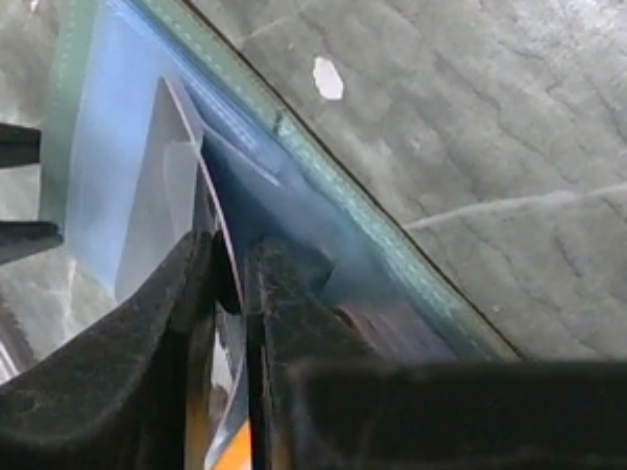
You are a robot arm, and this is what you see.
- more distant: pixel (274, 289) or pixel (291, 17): pixel (291, 17)
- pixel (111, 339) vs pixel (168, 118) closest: pixel (111, 339)
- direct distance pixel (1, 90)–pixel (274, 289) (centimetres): 17
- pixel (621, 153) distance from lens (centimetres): 10
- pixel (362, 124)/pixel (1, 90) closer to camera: pixel (362, 124)
